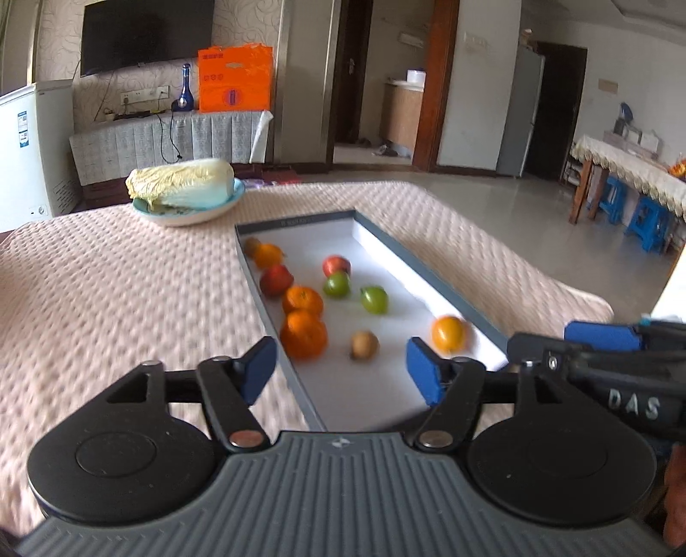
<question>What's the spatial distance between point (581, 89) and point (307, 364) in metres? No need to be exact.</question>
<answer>4.8</answer>
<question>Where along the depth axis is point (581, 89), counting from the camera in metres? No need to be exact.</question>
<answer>2.8</answer>
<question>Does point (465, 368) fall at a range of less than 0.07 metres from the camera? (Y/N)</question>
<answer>N</answer>
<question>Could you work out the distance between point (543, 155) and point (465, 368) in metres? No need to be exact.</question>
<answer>4.4</answer>
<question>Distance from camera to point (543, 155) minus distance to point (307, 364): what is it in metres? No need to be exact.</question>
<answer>3.1</answer>
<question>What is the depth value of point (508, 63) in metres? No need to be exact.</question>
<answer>2.3</answer>
